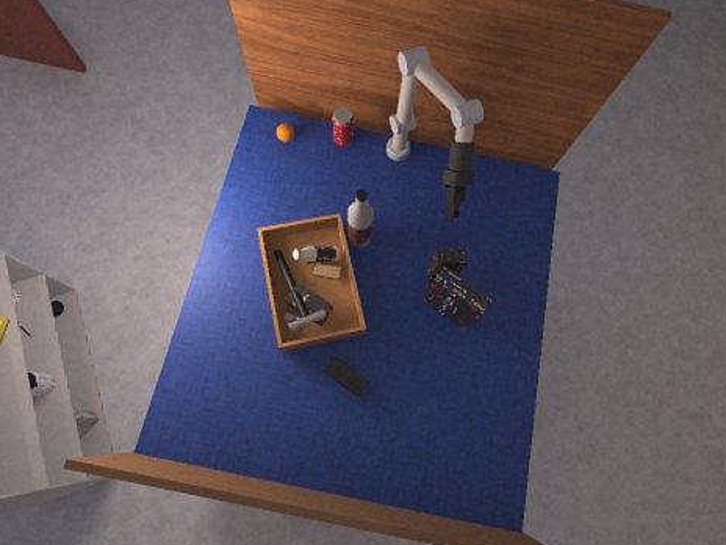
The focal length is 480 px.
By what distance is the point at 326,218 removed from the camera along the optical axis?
4.972 feet

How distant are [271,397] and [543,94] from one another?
123.6 cm

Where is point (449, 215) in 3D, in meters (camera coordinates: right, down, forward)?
(0.254, -0.166, 1.389)

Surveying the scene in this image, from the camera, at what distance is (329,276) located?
4.951 feet

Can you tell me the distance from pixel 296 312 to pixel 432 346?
43.8cm

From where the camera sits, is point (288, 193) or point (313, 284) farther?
point (288, 193)

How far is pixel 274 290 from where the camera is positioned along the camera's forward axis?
4.959ft

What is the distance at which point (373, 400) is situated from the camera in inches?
55.77

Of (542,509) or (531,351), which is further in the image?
(542,509)

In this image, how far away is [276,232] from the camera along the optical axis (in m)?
1.530

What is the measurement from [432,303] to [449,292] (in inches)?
6.90

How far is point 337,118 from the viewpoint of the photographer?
156.4 centimetres

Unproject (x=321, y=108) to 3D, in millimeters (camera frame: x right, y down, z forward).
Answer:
(-151, -599, 1786)

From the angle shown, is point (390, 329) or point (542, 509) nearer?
point (390, 329)

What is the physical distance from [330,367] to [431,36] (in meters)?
0.988

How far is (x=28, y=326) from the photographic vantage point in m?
2.042

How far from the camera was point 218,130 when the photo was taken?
8.729 ft
